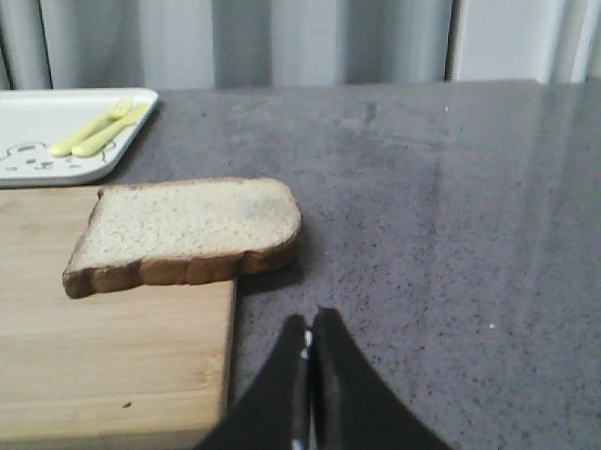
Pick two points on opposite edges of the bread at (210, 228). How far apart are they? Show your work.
Physical size ≈ 13.9 cm
Edges: (76, 244), (301, 218)
Apparent size = √((301 − 76)² + (244 − 218)²) = 226 px
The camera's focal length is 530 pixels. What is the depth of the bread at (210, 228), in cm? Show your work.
Distance = focal length × physical size ÷ apparent size = 530 × 13.9 ÷ 226 = 32.6 cm
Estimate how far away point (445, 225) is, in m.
0.41
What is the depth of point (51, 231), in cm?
37.2
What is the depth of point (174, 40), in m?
0.75
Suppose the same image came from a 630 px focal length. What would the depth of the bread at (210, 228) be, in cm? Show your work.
Distance = focal length × physical size ÷ apparent size = 630 × 13.9 ÷ 226 = 38.7 cm
